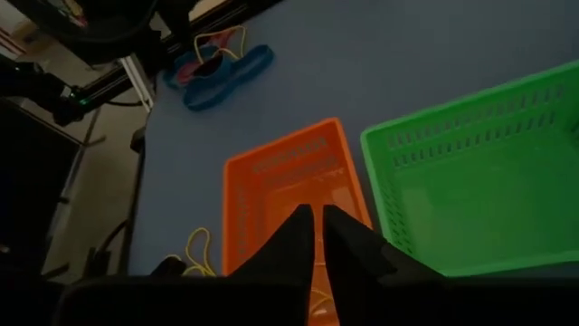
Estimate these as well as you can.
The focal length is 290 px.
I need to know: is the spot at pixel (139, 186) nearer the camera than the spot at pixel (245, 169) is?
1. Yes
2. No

2

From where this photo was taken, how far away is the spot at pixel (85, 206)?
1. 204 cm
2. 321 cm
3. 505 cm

1

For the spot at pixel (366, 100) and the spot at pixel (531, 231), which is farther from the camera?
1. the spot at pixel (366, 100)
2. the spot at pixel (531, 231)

1

